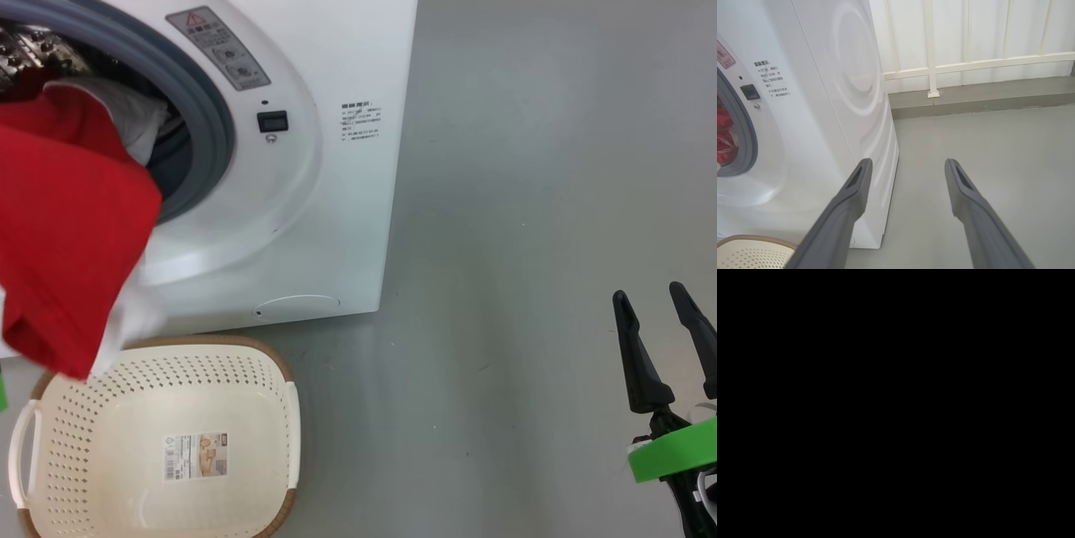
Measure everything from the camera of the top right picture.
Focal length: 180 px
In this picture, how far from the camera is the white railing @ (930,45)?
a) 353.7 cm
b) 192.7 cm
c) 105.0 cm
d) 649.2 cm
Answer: c
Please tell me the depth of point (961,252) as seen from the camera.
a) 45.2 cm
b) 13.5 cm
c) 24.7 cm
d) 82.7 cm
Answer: a
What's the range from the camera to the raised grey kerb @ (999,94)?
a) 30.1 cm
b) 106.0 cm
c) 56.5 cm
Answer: b
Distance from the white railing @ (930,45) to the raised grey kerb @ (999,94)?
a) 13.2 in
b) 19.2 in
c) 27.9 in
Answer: b
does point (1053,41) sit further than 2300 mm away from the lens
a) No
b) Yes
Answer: a
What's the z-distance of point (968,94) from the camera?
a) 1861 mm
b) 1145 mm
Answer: b
